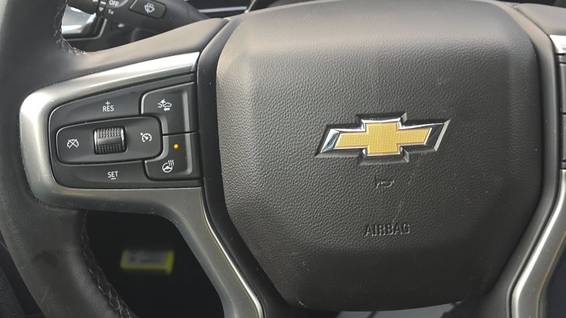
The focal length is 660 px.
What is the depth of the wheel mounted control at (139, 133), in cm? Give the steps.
Endpoints: (49, 135), (198, 135)
Real span ≈ 7.6 cm
Apparent span = 198 - 49 = 149 px
Distance = focal length × real span / apparent span = 660 × 7.6 / 149 = 33.7 cm
